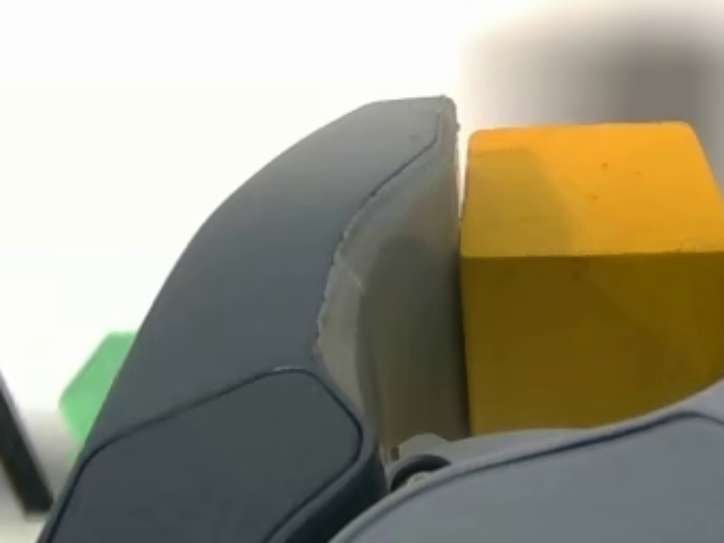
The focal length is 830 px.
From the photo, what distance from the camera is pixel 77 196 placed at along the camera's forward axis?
306 mm

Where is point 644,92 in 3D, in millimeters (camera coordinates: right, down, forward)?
(86, -54, 242)

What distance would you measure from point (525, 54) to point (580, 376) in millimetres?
152

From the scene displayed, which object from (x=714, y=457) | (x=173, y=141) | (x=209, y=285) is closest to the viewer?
(x=714, y=457)

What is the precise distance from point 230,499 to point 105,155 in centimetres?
24.6

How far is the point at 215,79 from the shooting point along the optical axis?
0.270 metres

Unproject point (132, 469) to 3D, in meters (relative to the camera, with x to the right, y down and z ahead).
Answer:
(-0.019, 0.016, 0.072)

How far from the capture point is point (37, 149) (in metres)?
0.299

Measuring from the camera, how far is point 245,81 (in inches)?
10.55

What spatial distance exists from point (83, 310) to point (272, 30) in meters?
0.142

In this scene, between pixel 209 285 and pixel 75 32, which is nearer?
pixel 209 285

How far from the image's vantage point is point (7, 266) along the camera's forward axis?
330mm

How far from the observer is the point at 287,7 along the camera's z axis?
25.1cm

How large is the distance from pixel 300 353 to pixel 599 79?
193 mm

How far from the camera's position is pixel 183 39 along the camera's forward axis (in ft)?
0.868

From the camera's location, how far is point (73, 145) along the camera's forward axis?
0.295 metres

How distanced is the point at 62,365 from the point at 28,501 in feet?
0.289

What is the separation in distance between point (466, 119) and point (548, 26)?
40 mm

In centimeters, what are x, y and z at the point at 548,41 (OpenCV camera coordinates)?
(5.6, -6.9, 24.0)

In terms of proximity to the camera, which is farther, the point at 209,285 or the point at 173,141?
the point at 173,141

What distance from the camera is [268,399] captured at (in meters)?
0.075

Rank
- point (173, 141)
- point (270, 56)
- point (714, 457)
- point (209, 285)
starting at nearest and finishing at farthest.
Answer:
point (714, 457) → point (209, 285) → point (270, 56) → point (173, 141)
